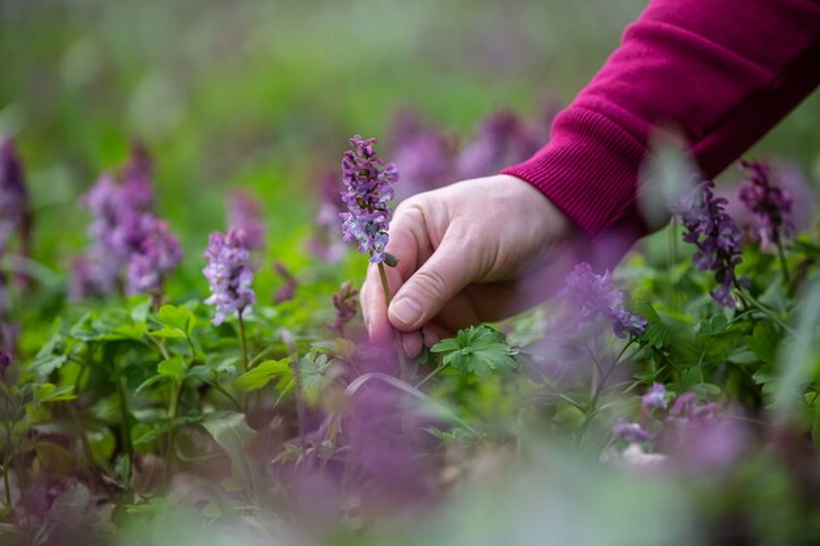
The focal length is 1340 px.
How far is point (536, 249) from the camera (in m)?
0.85
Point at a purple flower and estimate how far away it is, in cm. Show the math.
Position in the image: (367, 198)
Endpoints: (363, 139), (371, 262)
Span in the image = √((371 − 363)² + (262 − 139)²) = 123 px
Physical span ≈ 6.8 cm
Distance from the camera = focal length × physical span / span in the image = 1340 × 6.8 / 123 = 74.1 cm
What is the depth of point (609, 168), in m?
0.87
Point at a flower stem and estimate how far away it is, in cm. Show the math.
Position in the image: (394, 331)
Endpoints: (380, 262), (405, 376)
Span in the image = √((405 − 380)² + (376 − 262)²) = 117 px
Physical span ≈ 6.7 cm
Distance from the camera = focal length × physical span / span in the image = 1340 × 6.7 / 117 = 76.7 cm
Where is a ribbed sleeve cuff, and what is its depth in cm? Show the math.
Position in the image: (588, 170)
Endpoints: (552, 134), (642, 229)
Span in the image = √((642 − 552)² + (229 − 134)²) = 131 px
Physical span ≈ 8.5 cm
Distance from the camera = focal length × physical span / span in the image = 1340 × 8.5 / 131 = 86.9 cm
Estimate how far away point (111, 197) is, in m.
1.11
